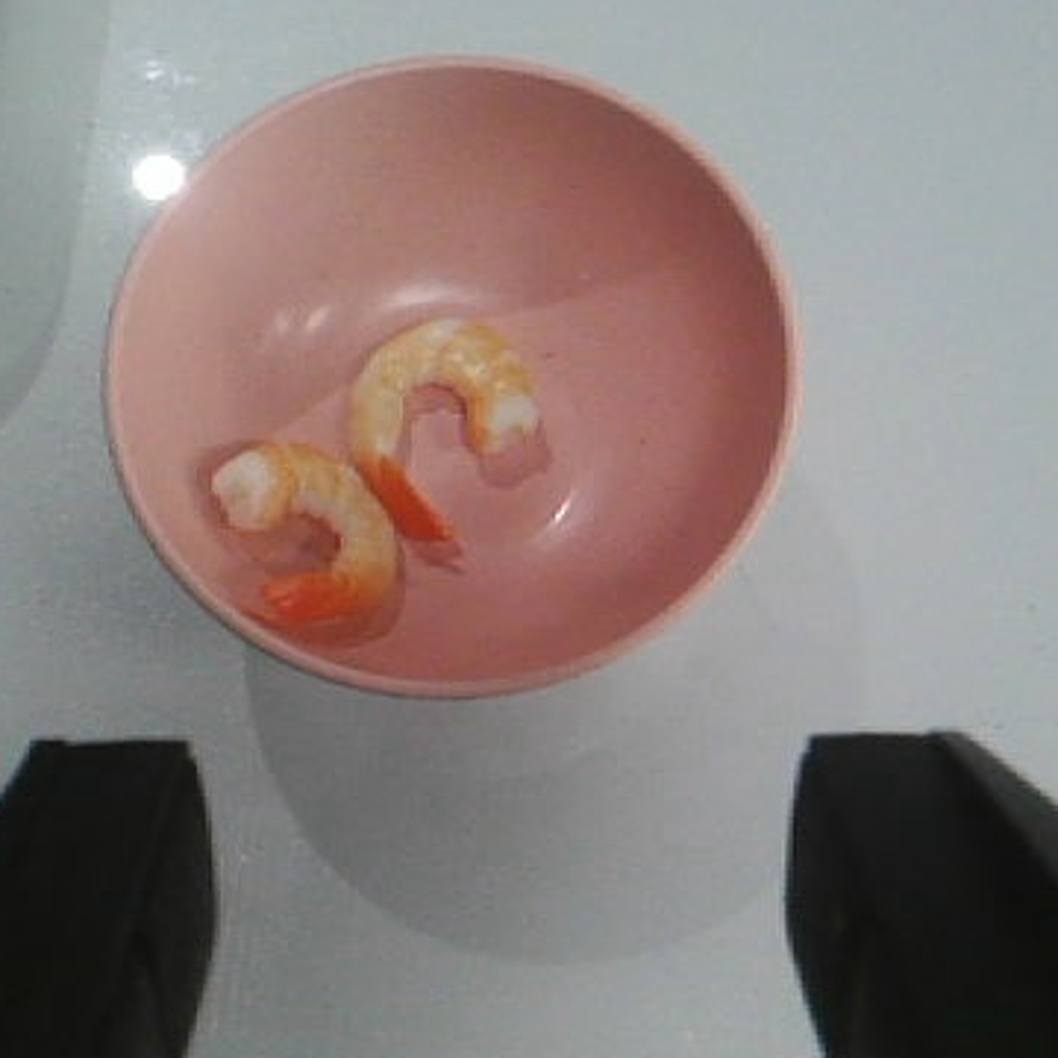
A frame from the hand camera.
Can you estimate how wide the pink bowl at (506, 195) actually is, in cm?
13.6 centimetres
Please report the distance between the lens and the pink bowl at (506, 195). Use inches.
12.8 inches
